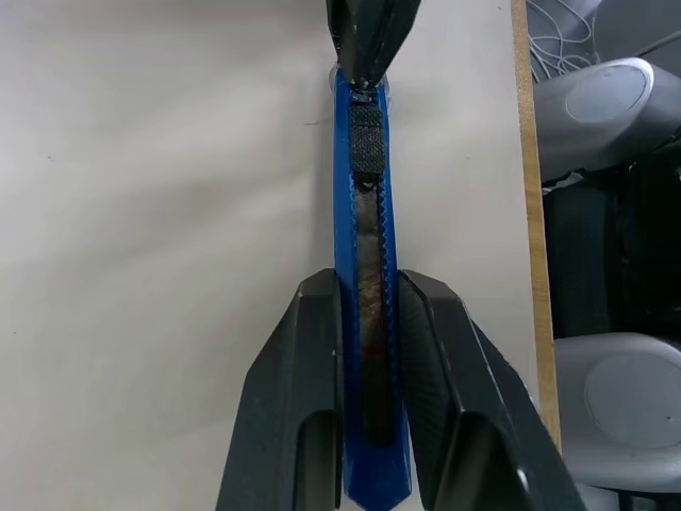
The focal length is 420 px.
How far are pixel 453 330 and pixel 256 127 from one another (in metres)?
0.085

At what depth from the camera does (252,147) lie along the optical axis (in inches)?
4.76

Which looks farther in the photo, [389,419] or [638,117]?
[638,117]

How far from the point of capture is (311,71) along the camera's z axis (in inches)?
5.20

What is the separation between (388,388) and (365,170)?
0.162 ft

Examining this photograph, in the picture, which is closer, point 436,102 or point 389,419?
point 389,419

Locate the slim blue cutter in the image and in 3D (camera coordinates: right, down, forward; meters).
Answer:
(367, 319), at (0.006, 0.013, 0.089)

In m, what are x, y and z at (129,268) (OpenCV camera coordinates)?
(-0.053, 0.003, 0.106)

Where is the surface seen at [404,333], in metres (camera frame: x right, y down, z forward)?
(0.013, 0.015, 0.085)

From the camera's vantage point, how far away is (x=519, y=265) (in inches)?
4.75

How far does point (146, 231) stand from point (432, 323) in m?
0.078

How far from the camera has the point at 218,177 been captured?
0.116m

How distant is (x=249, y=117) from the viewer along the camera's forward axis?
0.124 meters

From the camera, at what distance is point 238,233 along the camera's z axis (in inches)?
4.39

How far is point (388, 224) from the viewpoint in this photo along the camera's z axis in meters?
0.098

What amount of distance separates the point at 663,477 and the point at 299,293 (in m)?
0.299

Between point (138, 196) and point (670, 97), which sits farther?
point (670, 97)

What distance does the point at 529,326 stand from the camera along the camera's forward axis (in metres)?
0.118
